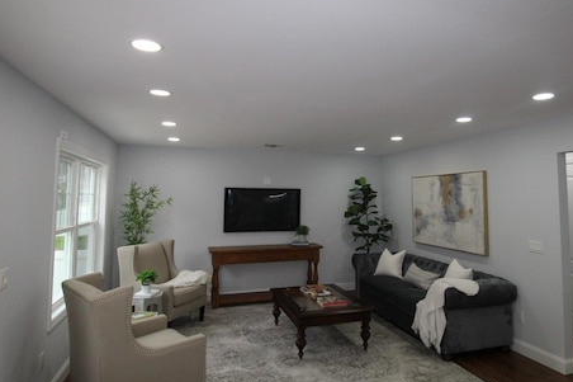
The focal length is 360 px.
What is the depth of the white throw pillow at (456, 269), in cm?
405.1
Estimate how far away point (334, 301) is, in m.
3.823
